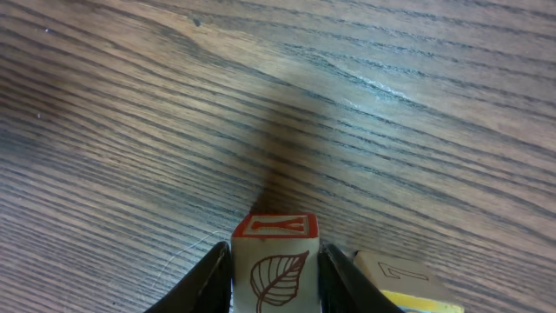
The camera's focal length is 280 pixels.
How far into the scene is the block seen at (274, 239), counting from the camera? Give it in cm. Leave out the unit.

8.6

